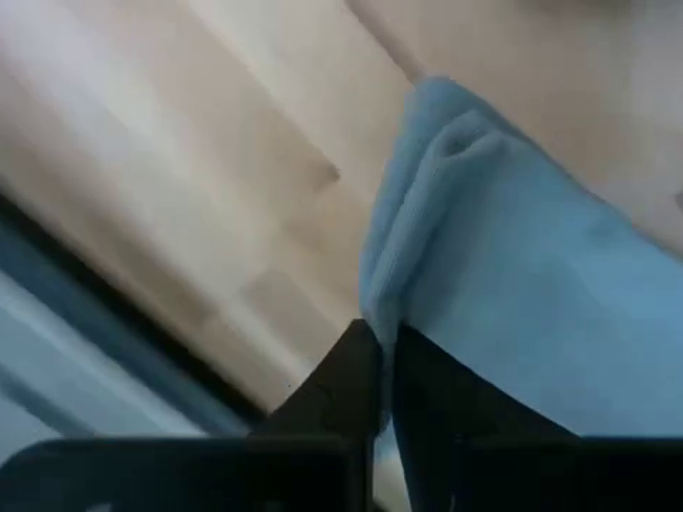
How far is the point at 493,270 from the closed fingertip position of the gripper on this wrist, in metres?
0.077

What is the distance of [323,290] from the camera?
0.188 metres

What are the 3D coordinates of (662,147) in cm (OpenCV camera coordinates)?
(11.3, -3.8, 16.2)

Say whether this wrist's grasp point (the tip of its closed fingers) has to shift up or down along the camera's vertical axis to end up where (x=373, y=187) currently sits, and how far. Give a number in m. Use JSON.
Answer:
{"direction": "up", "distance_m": 0.045}

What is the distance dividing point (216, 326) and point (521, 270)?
4.90 inches

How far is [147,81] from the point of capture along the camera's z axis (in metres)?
0.156

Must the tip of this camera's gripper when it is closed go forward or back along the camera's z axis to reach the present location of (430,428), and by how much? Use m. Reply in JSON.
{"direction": "back", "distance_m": 0.040}

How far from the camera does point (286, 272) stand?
185 mm

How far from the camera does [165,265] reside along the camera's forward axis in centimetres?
18.4

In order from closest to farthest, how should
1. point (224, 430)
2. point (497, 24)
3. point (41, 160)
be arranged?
point (497, 24) → point (41, 160) → point (224, 430)

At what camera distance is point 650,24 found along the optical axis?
14.5 cm

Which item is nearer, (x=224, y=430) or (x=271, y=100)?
(x=271, y=100)

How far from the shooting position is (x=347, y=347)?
8.9 centimetres

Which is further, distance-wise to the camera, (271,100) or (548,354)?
(548,354)

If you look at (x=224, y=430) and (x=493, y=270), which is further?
(x=224, y=430)

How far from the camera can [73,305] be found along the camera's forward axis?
6.88 inches

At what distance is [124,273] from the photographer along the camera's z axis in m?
0.186

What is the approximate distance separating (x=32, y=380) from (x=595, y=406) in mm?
250

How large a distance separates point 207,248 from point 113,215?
0.123 feet

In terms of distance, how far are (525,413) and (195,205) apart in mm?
142

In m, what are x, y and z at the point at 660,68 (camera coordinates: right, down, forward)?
(0.105, -0.062, 0.151)

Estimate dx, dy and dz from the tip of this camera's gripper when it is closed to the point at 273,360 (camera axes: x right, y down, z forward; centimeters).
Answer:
(-3.9, 2.6, 9.2)

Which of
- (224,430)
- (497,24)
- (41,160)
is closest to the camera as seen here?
(497,24)

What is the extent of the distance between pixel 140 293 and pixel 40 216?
0.152 ft

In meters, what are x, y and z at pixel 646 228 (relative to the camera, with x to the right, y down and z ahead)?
(0.116, -0.011, 0.174)

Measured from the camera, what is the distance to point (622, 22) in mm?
145

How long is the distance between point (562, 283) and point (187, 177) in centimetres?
14.6
